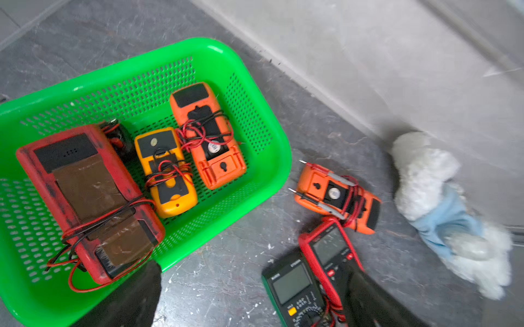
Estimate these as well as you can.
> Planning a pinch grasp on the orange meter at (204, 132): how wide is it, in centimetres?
8.8 centimetres
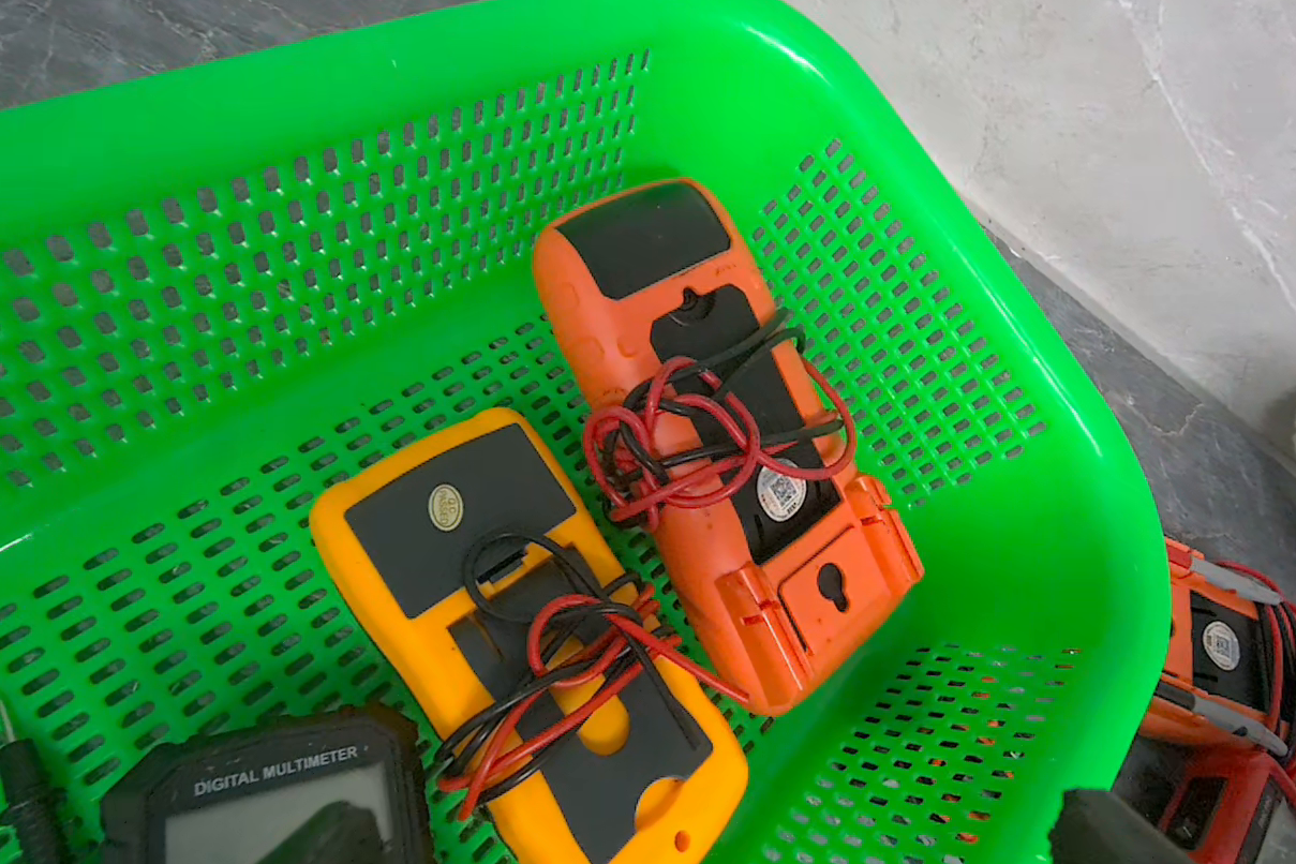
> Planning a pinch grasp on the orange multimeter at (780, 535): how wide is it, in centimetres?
8.7 centimetres
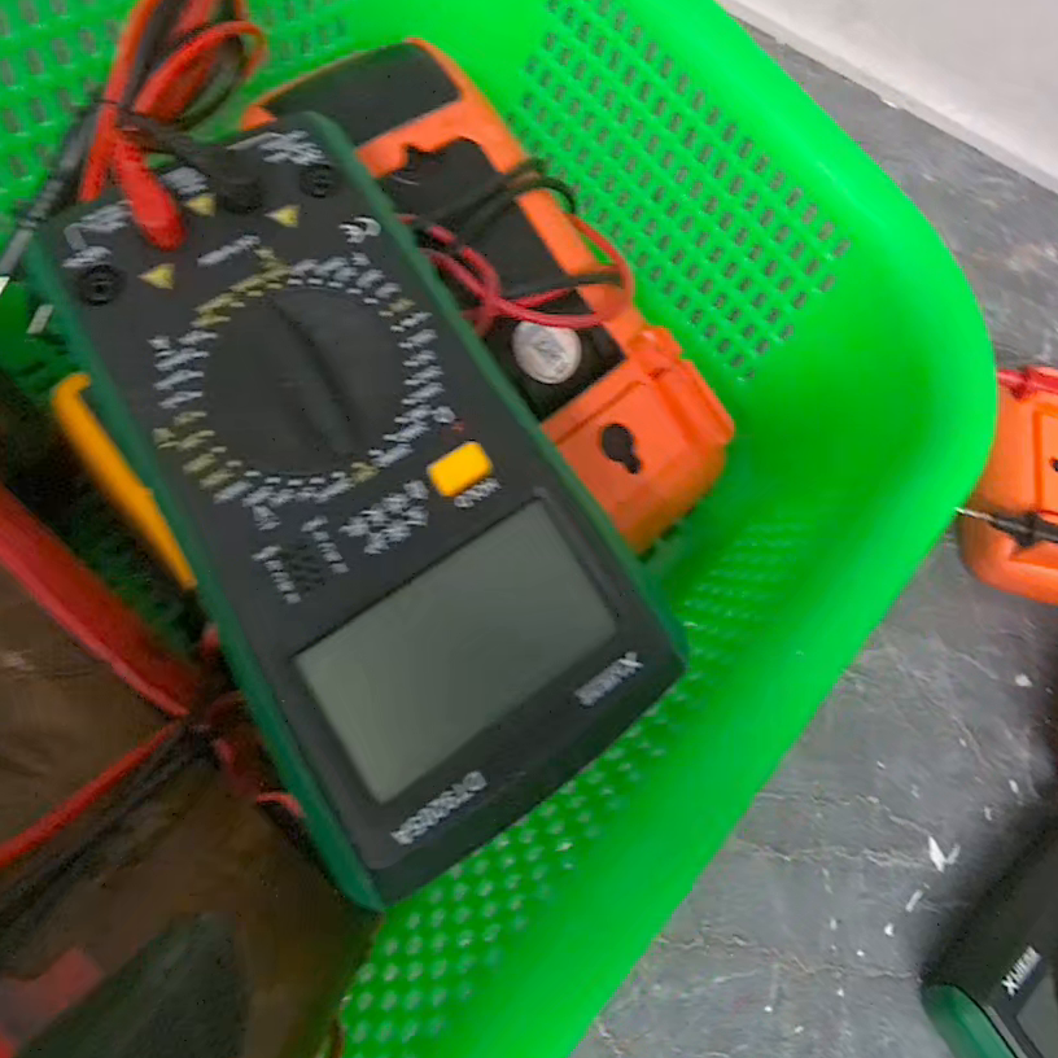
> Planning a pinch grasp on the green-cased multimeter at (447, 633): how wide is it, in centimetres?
7.9 centimetres
